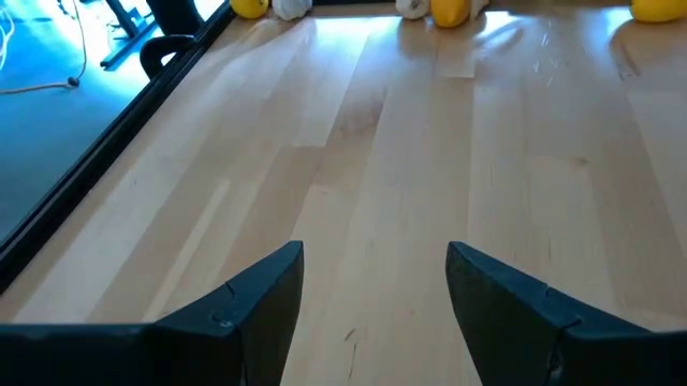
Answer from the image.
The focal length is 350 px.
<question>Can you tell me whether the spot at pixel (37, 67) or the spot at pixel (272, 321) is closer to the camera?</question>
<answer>spot at pixel (272, 321)</answer>
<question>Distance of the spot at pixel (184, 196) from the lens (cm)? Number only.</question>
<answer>34.0</answer>
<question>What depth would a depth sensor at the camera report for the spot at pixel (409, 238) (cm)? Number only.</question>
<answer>27.6</answer>
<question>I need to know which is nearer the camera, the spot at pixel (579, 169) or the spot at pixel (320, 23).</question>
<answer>spot at pixel (579, 169)</answer>
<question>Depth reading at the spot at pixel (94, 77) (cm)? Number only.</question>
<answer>224.9</answer>
